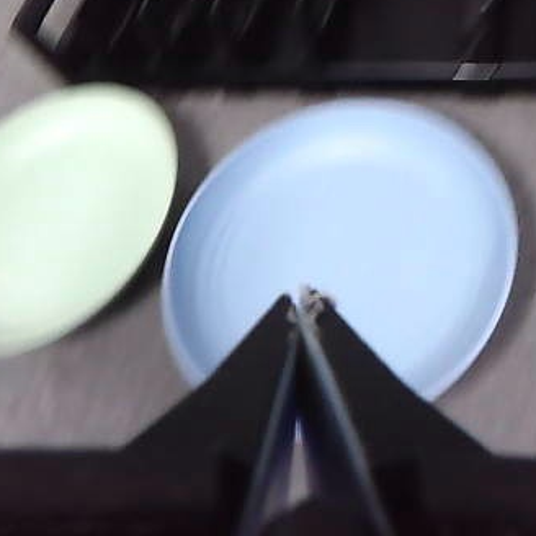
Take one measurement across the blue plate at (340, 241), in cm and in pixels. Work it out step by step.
Physical size ≈ 20.5 cm
Edge pixels: (174, 236), (516, 257)
Size in the image = √((516 - 174)² + (257 - 236)²) = 343 px
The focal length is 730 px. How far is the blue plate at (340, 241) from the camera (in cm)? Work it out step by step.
Depth = focal length × physical size / size in the image = 730 × 20.5 / 343 = 43.6 cm
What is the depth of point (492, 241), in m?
0.398
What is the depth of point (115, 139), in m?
0.534
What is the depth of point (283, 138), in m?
0.477
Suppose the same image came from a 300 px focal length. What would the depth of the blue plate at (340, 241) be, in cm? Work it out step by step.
Depth = focal length × physical size / size in the image = 300 × 20.5 / 343 = 17.9 cm
